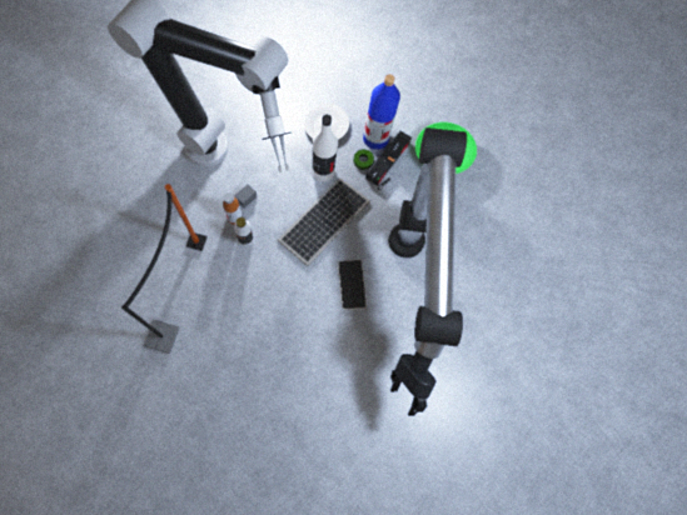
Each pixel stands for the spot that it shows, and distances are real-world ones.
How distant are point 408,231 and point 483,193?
371mm

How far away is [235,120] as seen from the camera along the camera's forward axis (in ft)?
5.947

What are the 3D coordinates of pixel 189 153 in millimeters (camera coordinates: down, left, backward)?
(-350, 513, -1719)

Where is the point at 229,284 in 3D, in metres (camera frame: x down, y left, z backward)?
(0.084, 0.354, -1.612)

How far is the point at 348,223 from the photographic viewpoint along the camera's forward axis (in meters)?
1.696

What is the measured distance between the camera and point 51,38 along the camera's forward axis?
1886mm

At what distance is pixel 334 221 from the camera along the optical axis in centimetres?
168.9

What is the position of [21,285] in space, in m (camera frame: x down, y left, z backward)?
(0.089, 1.014, -1.561)

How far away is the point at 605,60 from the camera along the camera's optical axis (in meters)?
1.985

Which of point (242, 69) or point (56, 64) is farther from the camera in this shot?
point (56, 64)

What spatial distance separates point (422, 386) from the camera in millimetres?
1273

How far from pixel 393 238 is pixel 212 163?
2.116 ft

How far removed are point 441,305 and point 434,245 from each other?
5.43 inches

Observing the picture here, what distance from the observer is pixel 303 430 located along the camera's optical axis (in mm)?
1485

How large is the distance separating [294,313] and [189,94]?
71.8 cm

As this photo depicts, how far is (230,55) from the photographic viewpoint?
4.574 ft

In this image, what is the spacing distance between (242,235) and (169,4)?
3.458 feet

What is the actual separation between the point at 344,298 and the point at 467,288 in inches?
14.72

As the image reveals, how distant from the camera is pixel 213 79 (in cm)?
186.5
